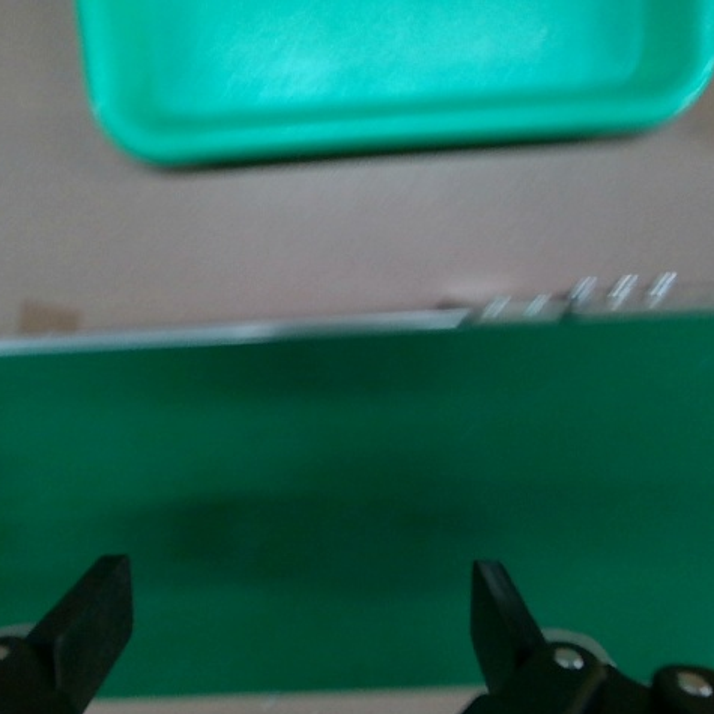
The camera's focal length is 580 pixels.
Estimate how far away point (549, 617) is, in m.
0.23
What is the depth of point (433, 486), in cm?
21.6
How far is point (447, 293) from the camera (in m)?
0.27
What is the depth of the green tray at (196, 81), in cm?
23.3
